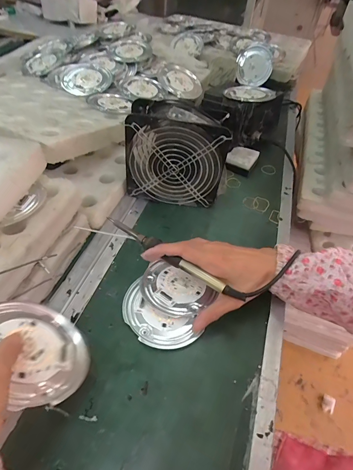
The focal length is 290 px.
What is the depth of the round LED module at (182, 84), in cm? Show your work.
Endpoints: (161, 68), (200, 96)
True size ~ 11.1 cm
Size in the image = sqrt((200 - 161)**2 + (96 - 68)**2) = 48 px
Distance from the camera = focal length * true size / size in the image = 290 * 11.1 / 48 = 67.1 cm
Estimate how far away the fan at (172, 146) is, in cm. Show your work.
Endpoints: (178, 100), (178, 205)
True size ~ 16.6 cm
Size in the image = 205 - 100 = 105 px
Distance from the camera = focal length * true size / size in the image = 290 * 16.6 / 105 = 45.8 cm
